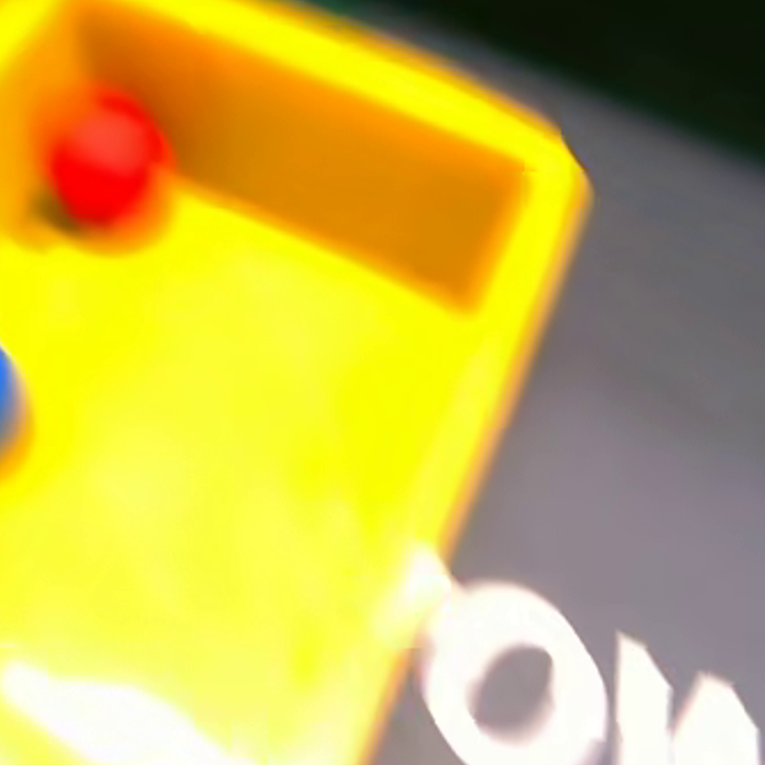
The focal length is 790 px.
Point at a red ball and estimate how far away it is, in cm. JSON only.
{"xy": [108, 154], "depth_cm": 21.5}
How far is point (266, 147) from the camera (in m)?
0.222
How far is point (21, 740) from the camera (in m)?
0.177
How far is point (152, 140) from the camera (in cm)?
22.4
